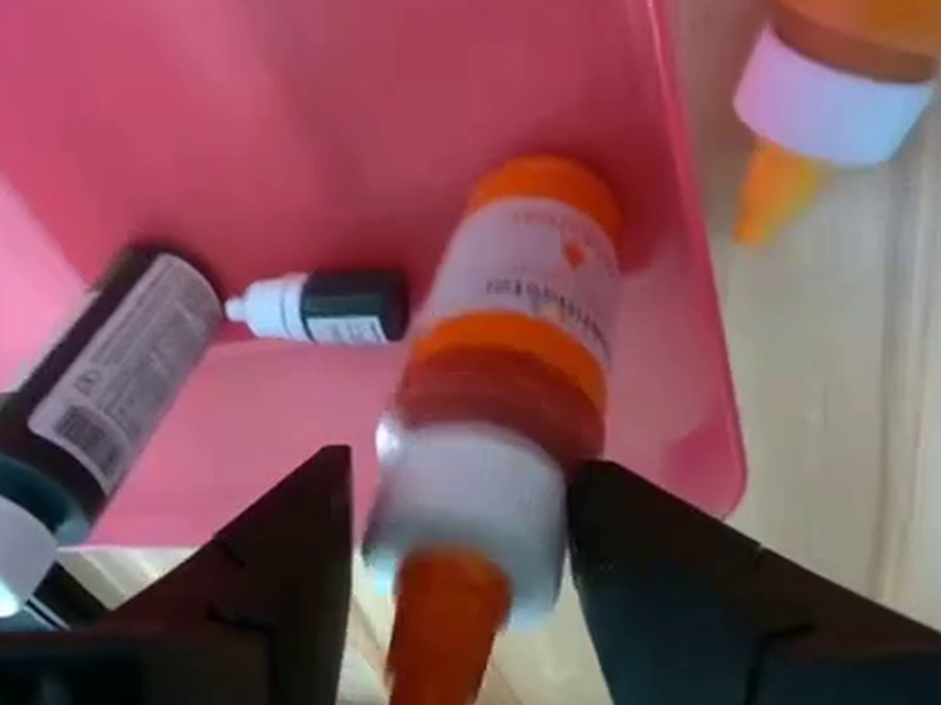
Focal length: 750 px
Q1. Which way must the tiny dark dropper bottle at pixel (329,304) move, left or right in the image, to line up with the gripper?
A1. Right

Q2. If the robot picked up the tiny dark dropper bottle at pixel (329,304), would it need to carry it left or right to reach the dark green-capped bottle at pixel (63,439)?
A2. Left

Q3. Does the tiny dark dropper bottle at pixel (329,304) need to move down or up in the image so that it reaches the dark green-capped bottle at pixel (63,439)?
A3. Down

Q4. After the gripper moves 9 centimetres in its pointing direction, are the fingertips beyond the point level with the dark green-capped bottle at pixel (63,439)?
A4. Yes

